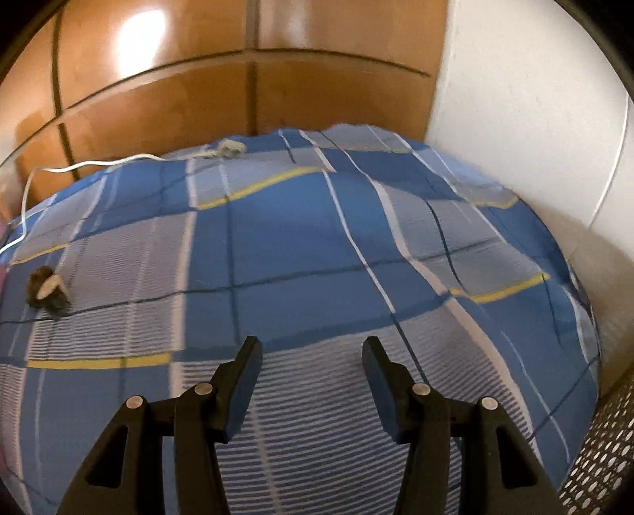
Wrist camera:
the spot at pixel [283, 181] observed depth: 20 centimeters
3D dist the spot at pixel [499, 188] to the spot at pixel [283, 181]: 35 centimeters
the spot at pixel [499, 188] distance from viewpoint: 30 centimeters
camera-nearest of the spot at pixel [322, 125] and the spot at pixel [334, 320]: the spot at pixel [334, 320]
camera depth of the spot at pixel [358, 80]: 33 centimeters
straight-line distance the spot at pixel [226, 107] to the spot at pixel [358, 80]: 24 centimeters
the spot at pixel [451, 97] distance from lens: 34 centimeters
